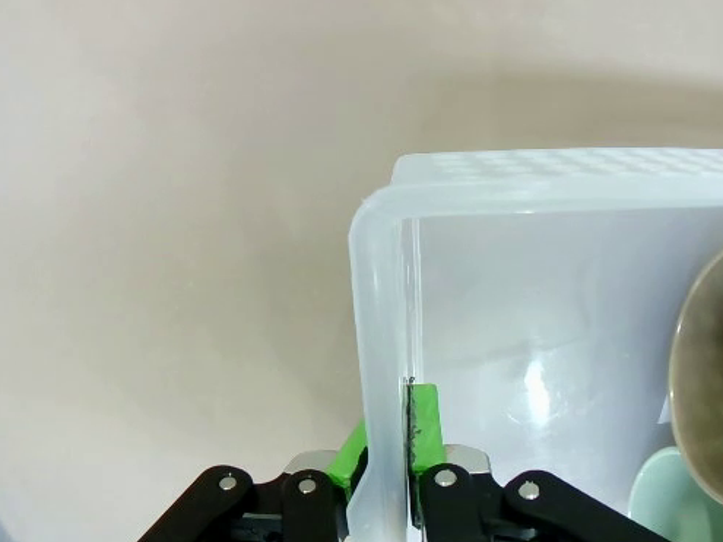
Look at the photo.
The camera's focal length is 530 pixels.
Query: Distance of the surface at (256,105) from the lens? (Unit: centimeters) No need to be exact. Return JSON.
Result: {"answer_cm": 19}
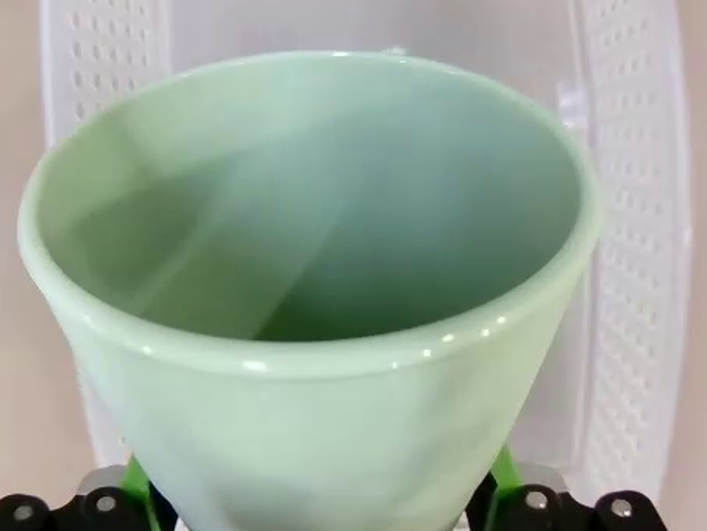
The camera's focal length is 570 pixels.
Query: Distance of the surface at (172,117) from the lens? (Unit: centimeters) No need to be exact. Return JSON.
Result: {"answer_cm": 10}
